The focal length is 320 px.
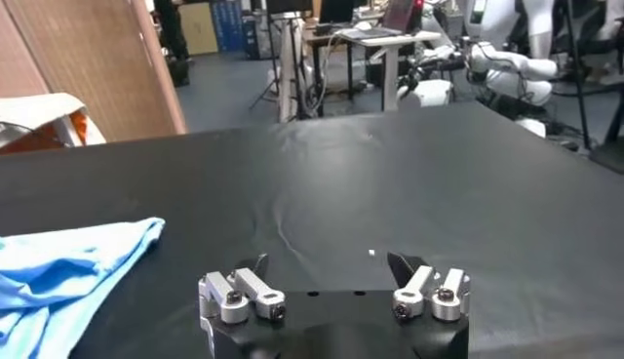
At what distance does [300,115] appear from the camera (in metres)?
2.32

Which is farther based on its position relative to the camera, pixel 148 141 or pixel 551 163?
pixel 148 141

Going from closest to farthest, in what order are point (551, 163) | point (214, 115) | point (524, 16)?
point (551, 163), point (524, 16), point (214, 115)

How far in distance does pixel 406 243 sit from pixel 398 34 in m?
1.43

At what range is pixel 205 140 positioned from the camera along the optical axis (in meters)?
0.59

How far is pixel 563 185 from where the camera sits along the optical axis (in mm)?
372

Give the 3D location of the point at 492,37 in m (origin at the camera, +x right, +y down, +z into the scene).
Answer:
(0.858, -0.706, 1.524)

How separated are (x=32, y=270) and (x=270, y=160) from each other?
0.30 metres

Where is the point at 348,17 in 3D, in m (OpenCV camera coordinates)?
(0.310, -1.502, 2.861)

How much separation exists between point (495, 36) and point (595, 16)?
2.01 m

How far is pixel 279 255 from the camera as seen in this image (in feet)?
1.04

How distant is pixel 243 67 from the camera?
207.06 inches

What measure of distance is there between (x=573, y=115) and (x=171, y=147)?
296.9 cm

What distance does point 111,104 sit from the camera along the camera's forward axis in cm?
175.1

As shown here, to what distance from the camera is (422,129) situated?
21.43 inches

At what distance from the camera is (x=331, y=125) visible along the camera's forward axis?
1.945 feet

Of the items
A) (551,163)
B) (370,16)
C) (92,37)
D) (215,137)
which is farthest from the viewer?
(370,16)

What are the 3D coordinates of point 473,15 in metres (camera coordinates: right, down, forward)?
(0.781, -0.831, 1.557)

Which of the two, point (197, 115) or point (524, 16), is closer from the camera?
point (524, 16)

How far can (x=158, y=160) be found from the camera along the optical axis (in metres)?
0.54

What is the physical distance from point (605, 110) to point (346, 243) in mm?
3233

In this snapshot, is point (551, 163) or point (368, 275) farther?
point (551, 163)

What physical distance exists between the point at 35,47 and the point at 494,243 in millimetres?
2041
